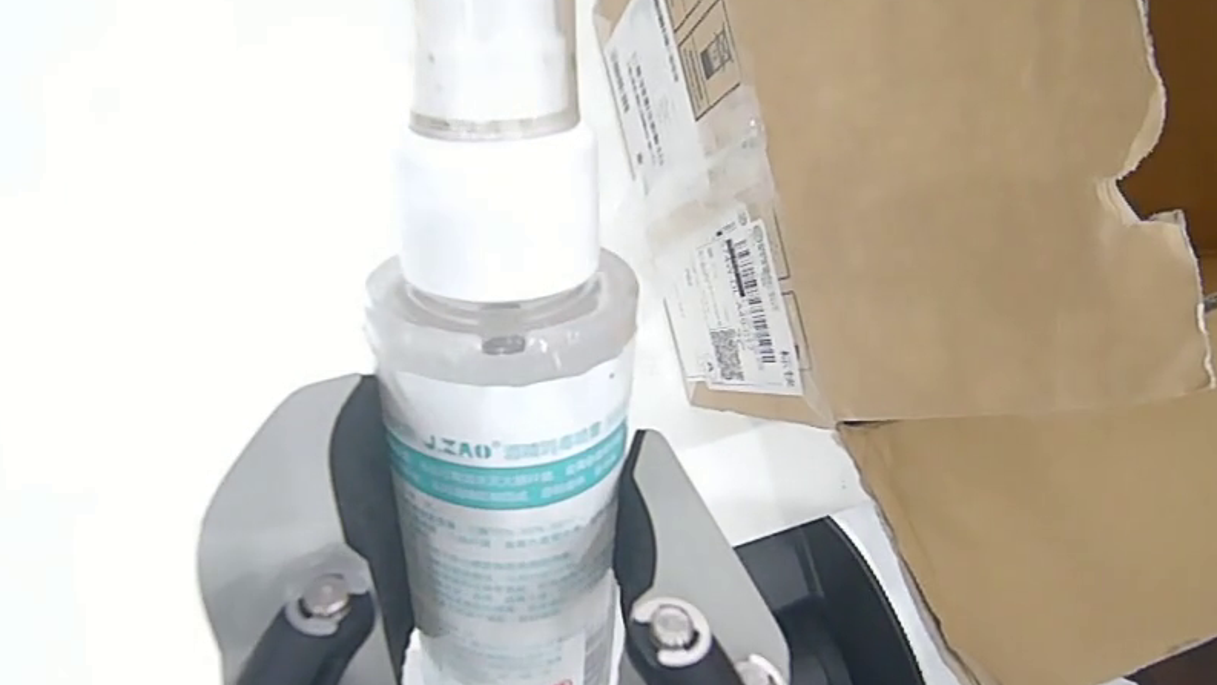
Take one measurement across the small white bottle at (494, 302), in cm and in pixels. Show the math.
True size ≈ 3.7 cm
Opposite edges: (370, 302), (636, 302)
Apparent size = 636 - 370 = 266 px
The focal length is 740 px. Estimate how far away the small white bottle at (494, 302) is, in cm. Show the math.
Distance from the camera = focal length · true size / apparent size = 740 · 3.7 / 266 = 10.3 cm
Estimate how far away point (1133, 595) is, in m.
0.266
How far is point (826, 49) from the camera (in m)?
0.201
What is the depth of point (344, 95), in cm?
40.1
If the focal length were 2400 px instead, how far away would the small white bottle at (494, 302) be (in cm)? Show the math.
Distance from the camera = focal length · true size / apparent size = 2400 · 3.7 / 266 = 33.4 cm
